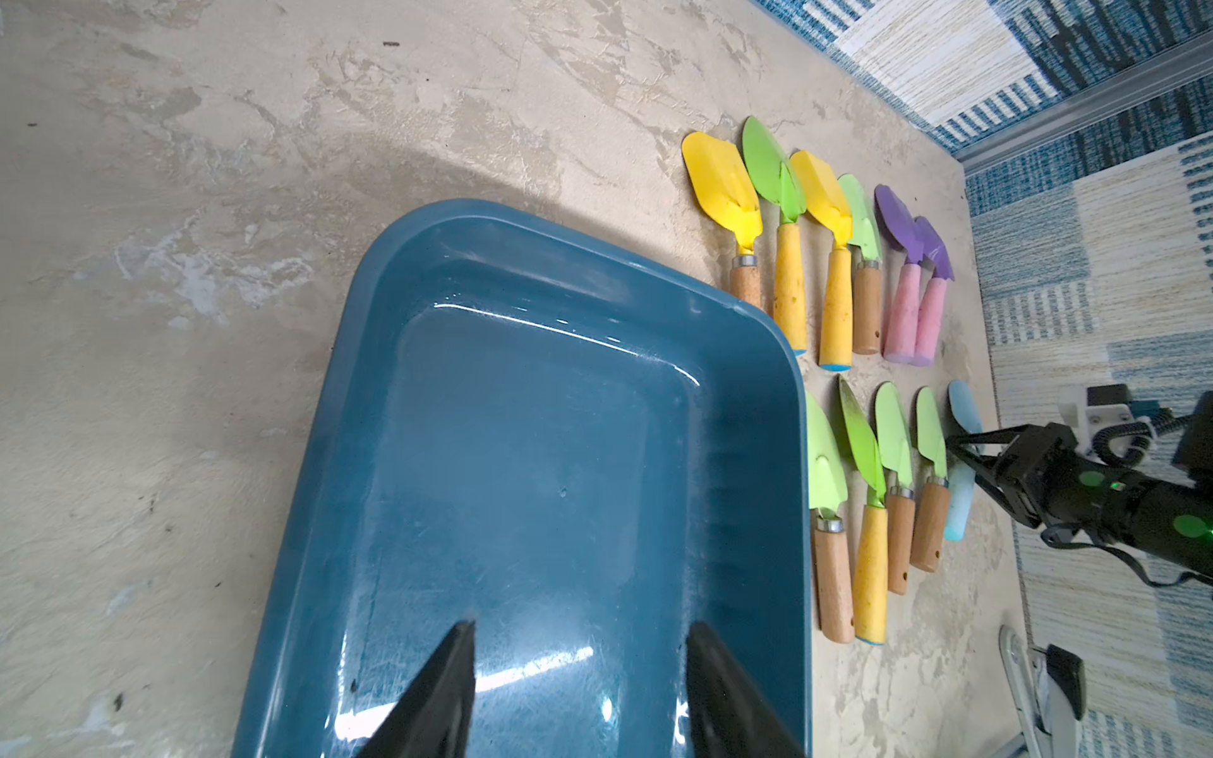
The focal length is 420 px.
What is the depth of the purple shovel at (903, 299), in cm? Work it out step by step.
True size ≈ 18.4 cm
Endpoints: (897, 197), (907, 363)
Apparent size = √((907 − 897)² + (363 − 197)²) = 166 px
Depth = focal length × true size / apparent size = 420 × 18.4 / 166 = 46.6 cm
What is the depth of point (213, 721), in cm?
16.2
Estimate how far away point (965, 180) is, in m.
0.698
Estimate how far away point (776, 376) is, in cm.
26.1
